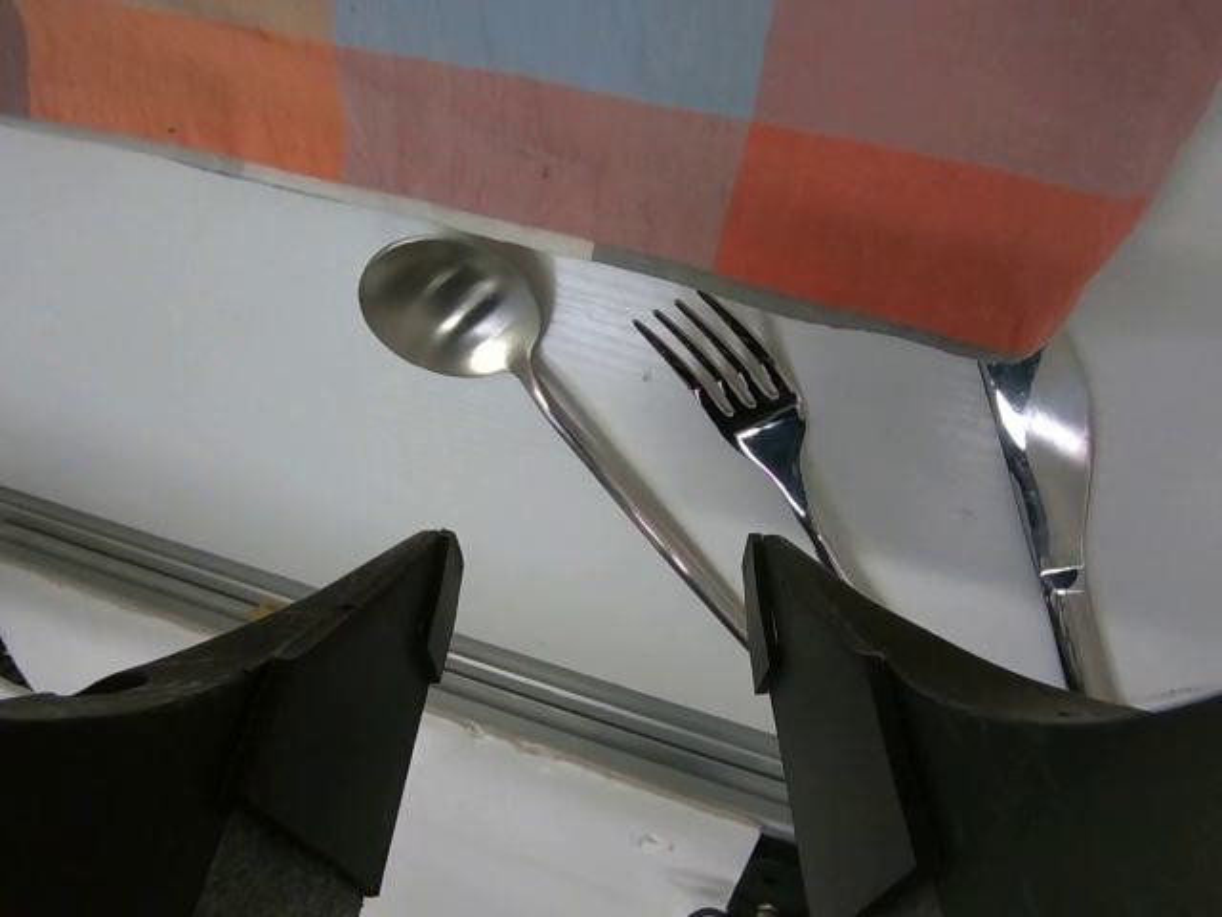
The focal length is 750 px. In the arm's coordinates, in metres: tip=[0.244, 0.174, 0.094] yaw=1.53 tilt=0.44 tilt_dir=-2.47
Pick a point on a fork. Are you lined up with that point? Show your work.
Fork: at (753, 405)
Where the gripper would land: (691, 382)
Error right in the image ≈ 0.018 m
Error up in the image ≈ -0.005 m
Image right, in the arm's axes = (cos(yaw), sin(yaw)) = (cos(1.53), sin(1.53)) = (0.041, 0.999)
Image up, in the arm's axes = (-sin(yaw), cos(yaw)) = (-0.999, 0.041)
Move = error right · image right + error up · image up = 0.018 · (0.041, 0.999) + (-0.005) · (-0.999, 0.041) = (0.006, 0.018) m
Goal = tip + move = (0.244, 0.174) + (0.006, 0.018) = (0.250, 0.192) m
Length of the move = √(0.006² + 0.018²) = 0.019 m
Lined up (within 0.02 m)? 0.019 < 0.02, so yes
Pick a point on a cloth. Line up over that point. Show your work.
Cloth: at (923, 167)
Where the gripper would land: (691, 382)
Error right in the image ≈ 0.050 m
Error up in the image ≈ 0.065 m
Image right, in the arm's axes = (cos(yaw), sin(yaw)) = (cos(1.53), sin(1.53)) = (0.041, 0.999)
Image up, in the arm's axes = (-sin(yaw), cos(yaw)) = (-0.999, 0.041)
Move = error right · image right + error up · image up = 0.050 · (0.041, 0.999) + 0.065 · (-0.999, 0.041) = (-0.063, 0.053) m
Goal = tip + move = (0.244, 0.174) + (-0.063, 0.053) = (0.181, 0.227) m
Length of the move = √((-0.063)² + 0.053²) = 0.082 m
Lined up to begin with (within 0.02 m)? 0.082 ≥ 0.02, so no
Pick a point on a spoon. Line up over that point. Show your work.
Spoon: at (451, 306)
Where the gripper would land: (691, 382)
Error right in the image ≈ -0.064 m
Error up in the image ≈ 0.022 m
Image right, in the arm's axes = (cos(yaw), sin(yaw)) = (cos(1.53), sin(1.53)) = (0.041, 0.999)
Image up, in the arm's axes = (-sin(yaw), cos(yaw)) = (-0.999, 0.041)
Move = error right · image right + error up · image up = -0.064 · (0.041, 0.999) + 0.022 · (-0.999, 0.041) = (-0.025, -0.063) m
Goal = tip + move = (0.244, 0.174) + (-0.025, -0.063) = (0.219, 0.111) m
Length of the move = √((-0.025)² + (-0.063)²) = 0.068 m
Lined up to begin with (within 0.02 m)? 0.068 ≥ 0.02, so no
